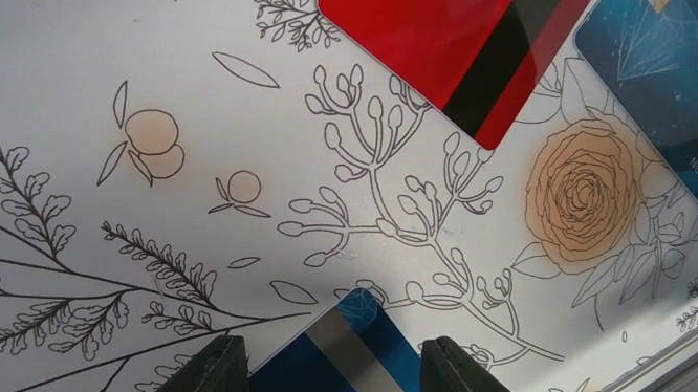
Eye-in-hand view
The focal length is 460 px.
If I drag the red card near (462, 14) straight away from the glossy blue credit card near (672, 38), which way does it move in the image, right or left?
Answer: Left.
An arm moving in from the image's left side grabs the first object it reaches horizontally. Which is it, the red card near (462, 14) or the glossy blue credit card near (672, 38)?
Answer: The red card.
